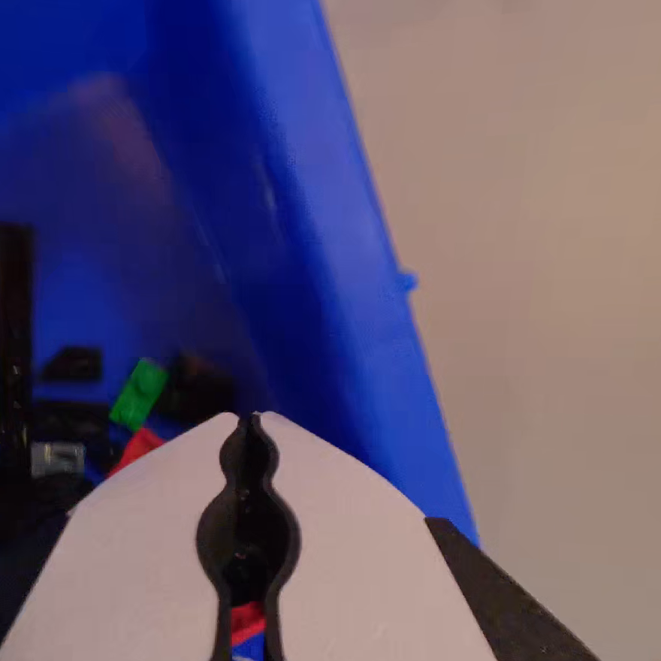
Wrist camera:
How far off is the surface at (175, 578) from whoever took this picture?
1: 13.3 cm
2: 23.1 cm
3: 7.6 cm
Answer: 3
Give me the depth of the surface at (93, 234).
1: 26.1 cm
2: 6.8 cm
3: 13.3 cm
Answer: 3
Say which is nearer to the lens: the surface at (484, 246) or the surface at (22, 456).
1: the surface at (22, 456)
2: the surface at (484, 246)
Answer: 1
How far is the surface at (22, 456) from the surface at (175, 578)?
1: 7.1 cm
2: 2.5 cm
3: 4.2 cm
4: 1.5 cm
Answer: 1
